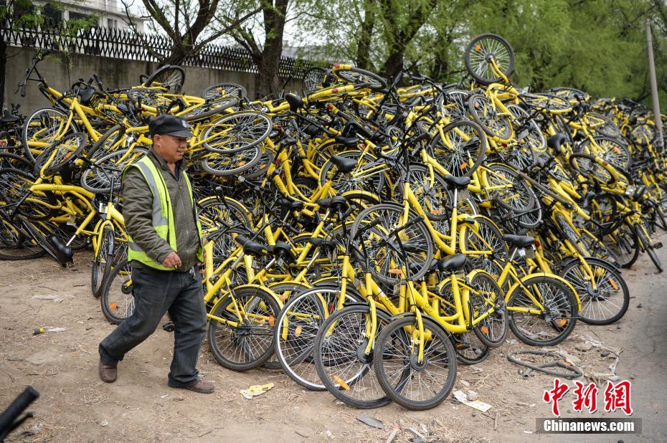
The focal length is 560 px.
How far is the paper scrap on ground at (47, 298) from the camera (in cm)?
603.5
